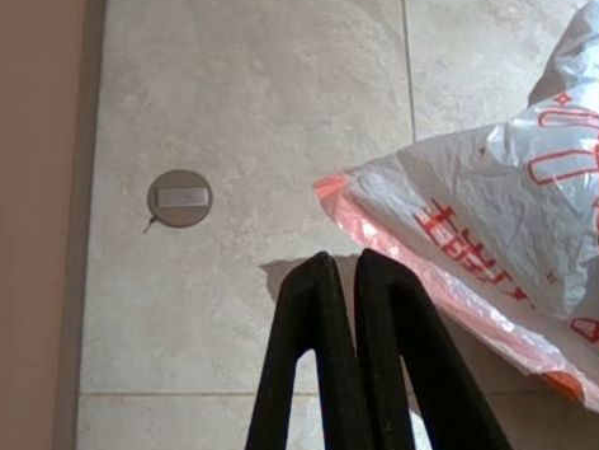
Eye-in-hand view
Question: Tell me: pixel (60, 439) or pixel (192, 357), which is nearer the camera?
a: pixel (192, 357)
b: pixel (60, 439)
Answer: b

Question: Compute the depth of pixel (188, 412) in camera coordinates.
a: 13.7 in
b: 26.5 in
Answer: b

Question: Which of the two, pixel (20, 448) or pixel (72, 338), is further from the camera?
a: pixel (72, 338)
b: pixel (20, 448)
Answer: a

Question: Tell me how far into the scene pixel (217, 90) sits, measured from the camera.
a: 32.8 in
b: 20.6 in
Answer: a

Question: Give the 3D distance separating pixel (188, 412) and pixel (60, 439).
a: 7.0 in
b: 4.4 in
Answer: b

Question: distance from camera to pixel (245, 106)?
a: 15.6 in
b: 32.6 in
c: 68.1 in
d: 142.2 in
Answer: b

